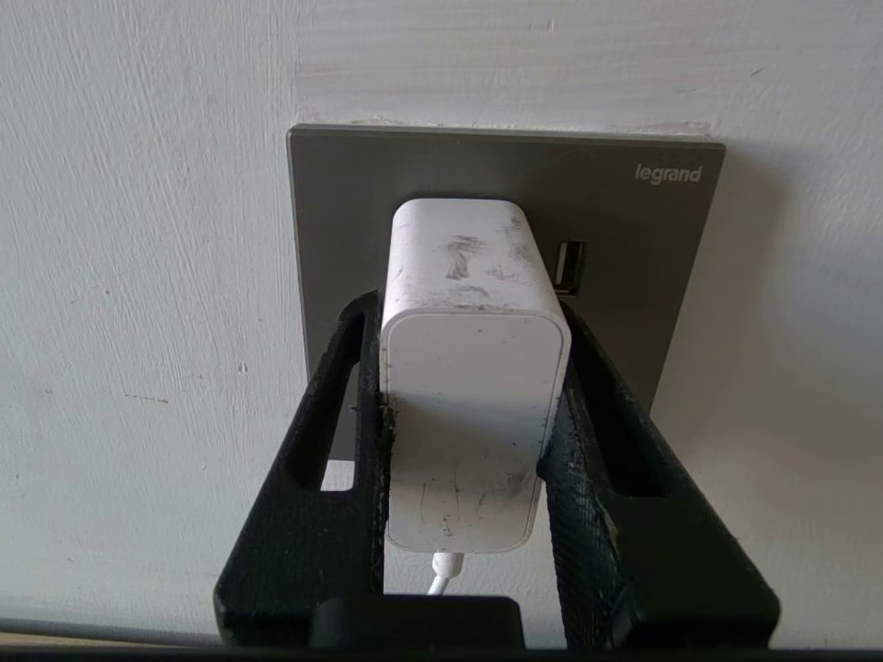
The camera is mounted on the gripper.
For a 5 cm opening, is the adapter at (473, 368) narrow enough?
yes
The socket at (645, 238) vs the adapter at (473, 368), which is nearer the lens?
The adapter sits closer.
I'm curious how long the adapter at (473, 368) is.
Approximately 71 mm.
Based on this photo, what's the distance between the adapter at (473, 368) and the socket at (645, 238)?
Around 61 mm, point to point.
